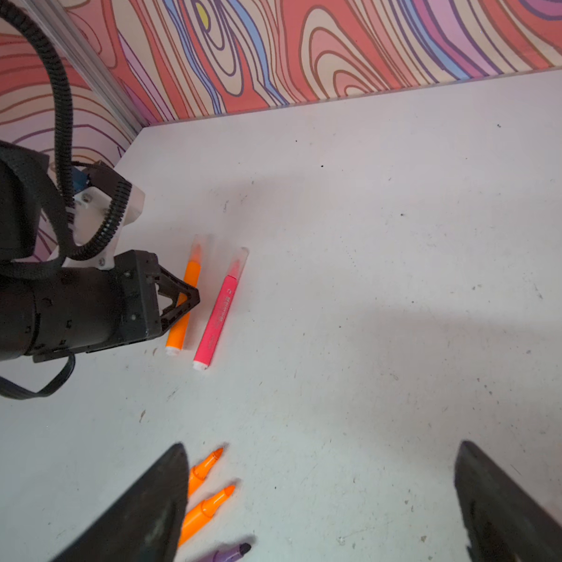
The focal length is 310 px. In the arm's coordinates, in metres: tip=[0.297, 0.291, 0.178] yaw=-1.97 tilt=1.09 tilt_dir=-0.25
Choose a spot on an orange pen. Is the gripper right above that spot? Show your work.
Orange pen: pixel (202, 513)
Going straight down, the gripper lands at: (385, 493)
Error right in the picture ≈ -0.142 m
Error up in the picture ≈ -0.012 m
Picture right, in the arm's axes = (cos(yaw), sin(yaw)) = (cos(-1.97), sin(-1.97)) = (-0.389, -0.921)
Picture up, in the arm's axes = (-sin(yaw), cos(yaw)) = (0.921, -0.389)
Move = error right · picture right + error up · picture up = -0.142 · (-0.389, -0.921) + (-0.012) · (0.921, -0.389) = (0.044, 0.135) m
Target = tip + move = (0.297, 0.291) + (0.044, 0.135) = (0.341, 0.426) m
Length of the move = √(0.044² + 0.135²) = 0.142 m
Lined up (within 0.02 m)? 0.142 ≥ 0.02, so no
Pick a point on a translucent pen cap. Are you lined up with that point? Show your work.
Translucent pen cap: pixel (239, 260)
Going straight down, the gripper lands at: (385, 493)
Error right in the picture ≈ -0.152 m
Error up in the picture ≈ 0.226 m
Picture right, in the arm's axes = (cos(yaw), sin(yaw)) = (cos(-1.97), sin(-1.97)) = (-0.389, -0.921)
Picture up, in the arm's axes = (-sin(yaw), cos(yaw)) = (0.921, -0.389)
Move = error right · picture right + error up · picture up = -0.152 · (-0.389, -0.921) + 0.226 · (0.921, -0.389) = (0.267, 0.052) m
Target = tip + move = (0.297, 0.291) + (0.267, 0.052) = (0.564, 0.343) m
Length of the move = √(0.267² + 0.052²) = 0.272 m
Lined up (within 0.02 m)? 0.272 ≥ 0.02, so no
